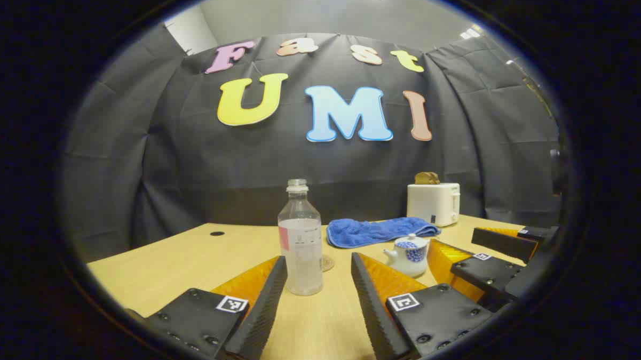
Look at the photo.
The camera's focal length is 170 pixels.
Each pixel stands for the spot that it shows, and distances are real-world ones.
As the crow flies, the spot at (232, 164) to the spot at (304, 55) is 80.5 centimeters.
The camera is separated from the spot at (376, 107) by 74.9 centimeters.
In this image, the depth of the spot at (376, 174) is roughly 73.0 centimeters.
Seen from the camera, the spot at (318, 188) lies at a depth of 71.1 centimeters.
